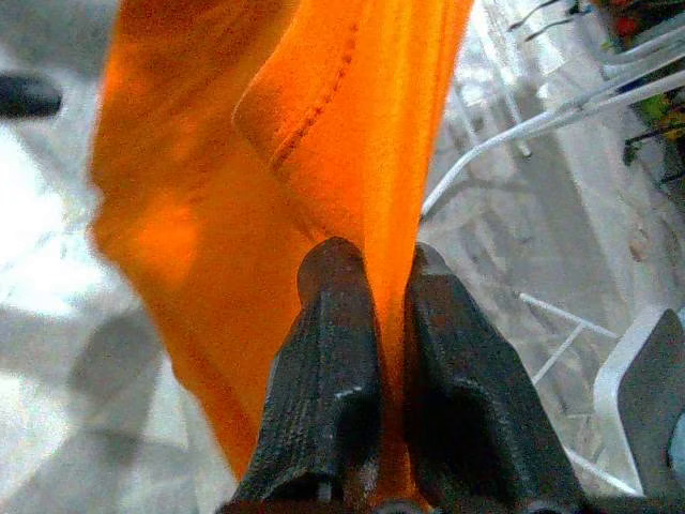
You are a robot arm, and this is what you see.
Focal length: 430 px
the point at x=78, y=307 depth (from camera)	0.69 meters
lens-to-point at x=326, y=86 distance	0.09 meters
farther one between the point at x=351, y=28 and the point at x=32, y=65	the point at x=32, y=65
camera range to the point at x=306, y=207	0.10 meters
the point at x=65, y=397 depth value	0.66 meters
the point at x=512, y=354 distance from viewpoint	0.06 meters
